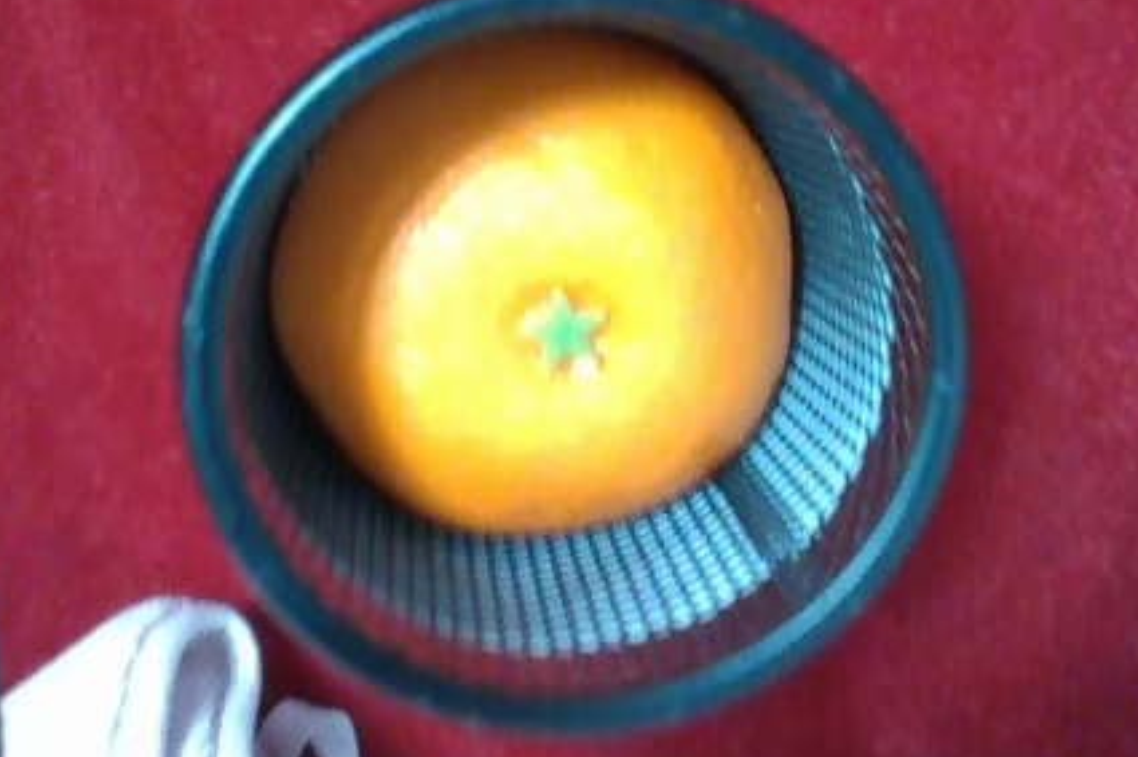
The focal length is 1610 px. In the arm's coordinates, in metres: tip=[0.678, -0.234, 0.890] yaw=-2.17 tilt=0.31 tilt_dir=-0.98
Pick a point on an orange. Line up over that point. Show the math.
Orange: at (534, 260)
Going straight down, the gripper lands at: (514, 384)
Error right in the picture ≈ 0.003 m
Error up in the picture ≈ 0.017 m
Picture right, in the arm's axes = (cos(yaw), sin(yaw)) = (cos(-2.17), sin(-2.17)) = (-0.564, -0.826)
Picture up, in the arm's axes = (-sin(yaw), cos(yaw)) = (0.826, -0.564)
Move = error right × picture right + error up × picture up = 0.003 × (-0.564, -0.826) + 0.017 × (0.826, -0.564) = (0.012, -0.012) m
Goal = tip + move = (0.678, -0.234) + (0.012, -0.012) = (0.690, -0.246) m
Length of the move = √(0.012² + (-0.012)²) = 0.017 m
Lined up before moving (within 0.02 m)? 0.017 < 0.02, so yes
